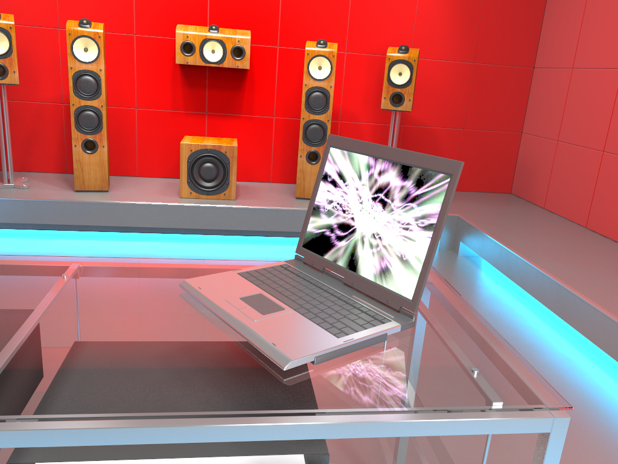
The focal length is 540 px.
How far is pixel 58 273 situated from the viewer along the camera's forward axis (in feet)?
3.38

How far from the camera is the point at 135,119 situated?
3.88m

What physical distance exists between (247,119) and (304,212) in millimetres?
999

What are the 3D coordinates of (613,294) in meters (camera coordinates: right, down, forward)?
(1.35, 0.28, 2.38)

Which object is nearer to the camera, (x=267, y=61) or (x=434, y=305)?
(x=434, y=305)

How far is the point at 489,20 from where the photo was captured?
13.2 feet

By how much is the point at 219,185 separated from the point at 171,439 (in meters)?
2.92

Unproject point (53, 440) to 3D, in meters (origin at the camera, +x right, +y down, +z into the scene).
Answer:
(-0.30, 0.24, 0.63)

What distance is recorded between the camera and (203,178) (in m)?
3.47

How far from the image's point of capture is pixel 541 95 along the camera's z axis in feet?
13.3

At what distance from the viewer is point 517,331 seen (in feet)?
8.25

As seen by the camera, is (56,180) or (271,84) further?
(271,84)

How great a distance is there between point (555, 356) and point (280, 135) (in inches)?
98.6

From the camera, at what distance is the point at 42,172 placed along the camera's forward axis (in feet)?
12.8

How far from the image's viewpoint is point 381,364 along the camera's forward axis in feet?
2.60

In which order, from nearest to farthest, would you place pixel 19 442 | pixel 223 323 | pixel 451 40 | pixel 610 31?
1. pixel 19 442
2. pixel 223 323
3. pixel 610 31
4. pixel 451 40

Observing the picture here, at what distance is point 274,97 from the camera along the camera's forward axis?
3.97 metres

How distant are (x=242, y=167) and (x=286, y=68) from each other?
0.80m

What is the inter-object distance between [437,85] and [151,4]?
85.0 inches

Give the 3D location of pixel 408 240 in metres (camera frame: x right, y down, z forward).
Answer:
(0.17, 0.01, 0.93)

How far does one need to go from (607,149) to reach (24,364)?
3.51 m

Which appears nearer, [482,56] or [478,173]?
[482,56]

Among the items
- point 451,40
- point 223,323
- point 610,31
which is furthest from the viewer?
point 451,40
